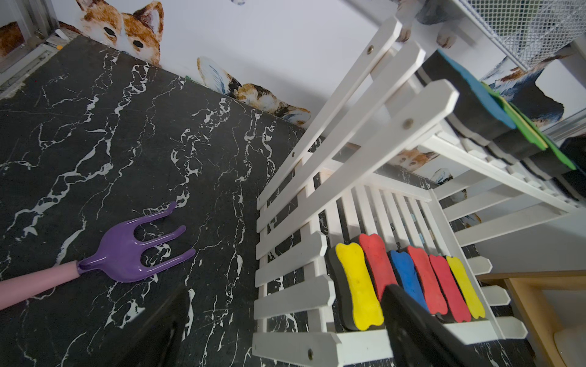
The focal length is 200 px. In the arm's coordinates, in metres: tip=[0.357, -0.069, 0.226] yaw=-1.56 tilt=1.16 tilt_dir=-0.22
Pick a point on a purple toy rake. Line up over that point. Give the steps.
Purple toy rake: at (117, 256)
Spot straight below the gripper: (205, 324)
Error right in the picture ≈ -0.112 m
Error up in the picture ≈ 0.057 m
Picture right, in the arm's axes = (cos(yaw), sin(yaw)) = (cos(-1.56), sin(-1.56)) = (0.011, -1.000)
Picture up, in the arm's axes = (-sin(yaw), cos(yaw)) = (1.000, 0.011)
Move = error right × picture right + error up × picture up = -0.112 × (0.011, -1.000) + 0.057 × (1.000, 0.011) = (0.056, 0.113) m
Goal = tip + move = (0.357, -0.069) + (0.056, 0.113) = (0.413, 0.044) m
Distance to move = √(0.056² + 0.113²) = 0.126 m
Lined up to begin with (within 0.02 m)? 0.126 ≥ 0.02, so no
